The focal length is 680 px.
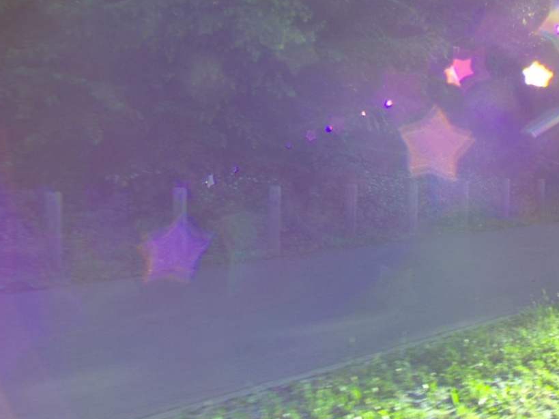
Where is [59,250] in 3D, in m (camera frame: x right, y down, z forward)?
(-2.32, 0.41, 7.14)

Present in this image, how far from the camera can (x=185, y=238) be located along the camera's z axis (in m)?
8.28

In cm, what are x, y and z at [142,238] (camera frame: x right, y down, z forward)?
(-174, 35, 858)

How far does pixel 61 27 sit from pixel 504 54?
9.99 m

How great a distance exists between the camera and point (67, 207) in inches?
345

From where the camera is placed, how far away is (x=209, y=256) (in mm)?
8381

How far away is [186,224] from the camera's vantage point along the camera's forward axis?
27.1ft

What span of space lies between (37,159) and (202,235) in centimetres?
244

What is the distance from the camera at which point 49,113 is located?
30.1ft

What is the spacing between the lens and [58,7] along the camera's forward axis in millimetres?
7397

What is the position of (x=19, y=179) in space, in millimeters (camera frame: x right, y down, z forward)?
(-3327, -365, 8551)

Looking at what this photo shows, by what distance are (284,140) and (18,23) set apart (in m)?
4.23

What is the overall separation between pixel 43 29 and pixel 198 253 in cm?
366

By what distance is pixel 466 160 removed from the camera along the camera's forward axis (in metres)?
15.7

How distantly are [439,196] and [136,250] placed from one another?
7128 mm

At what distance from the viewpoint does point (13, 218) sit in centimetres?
798

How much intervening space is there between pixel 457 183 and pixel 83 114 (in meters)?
8.27

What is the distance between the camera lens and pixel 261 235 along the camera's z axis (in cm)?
944
